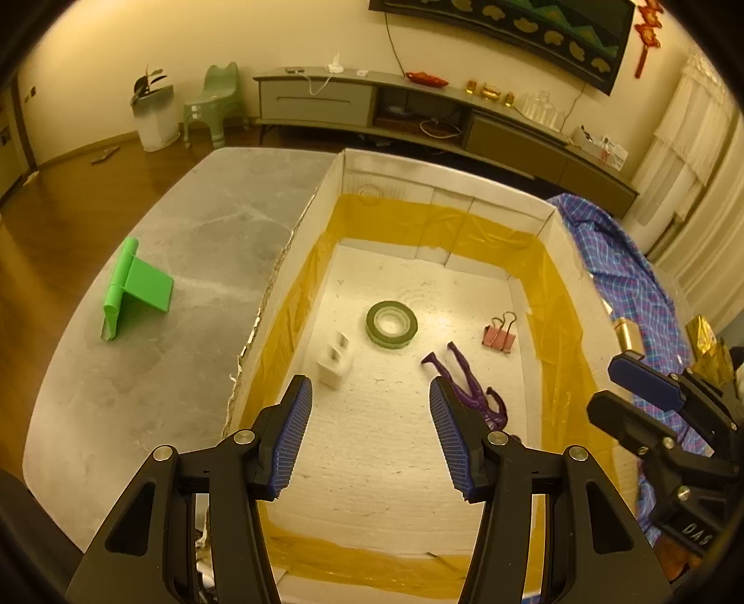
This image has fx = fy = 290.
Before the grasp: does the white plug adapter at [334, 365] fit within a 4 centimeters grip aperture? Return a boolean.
true
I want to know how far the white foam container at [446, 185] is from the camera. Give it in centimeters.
24.2 centimeters
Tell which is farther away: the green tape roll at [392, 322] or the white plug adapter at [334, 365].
the green tape roll
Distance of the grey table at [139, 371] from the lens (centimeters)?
20.8 centimeters
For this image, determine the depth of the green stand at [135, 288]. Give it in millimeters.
217 millimeters
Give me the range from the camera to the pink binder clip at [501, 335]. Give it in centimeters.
26.5 centimeters
